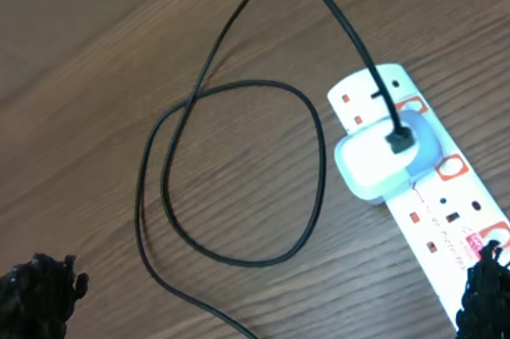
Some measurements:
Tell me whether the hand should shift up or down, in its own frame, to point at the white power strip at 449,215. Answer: It's down.
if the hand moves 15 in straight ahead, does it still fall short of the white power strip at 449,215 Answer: no
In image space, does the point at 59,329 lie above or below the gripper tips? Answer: In the photo, the point at 59,329 is below the gripper tips.
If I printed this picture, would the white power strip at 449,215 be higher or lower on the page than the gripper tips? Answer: In the picture, the white power strip at 449,215 appears higher than the gripper tips.
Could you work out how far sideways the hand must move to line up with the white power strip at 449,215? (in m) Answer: Roughly 0.121 m right.
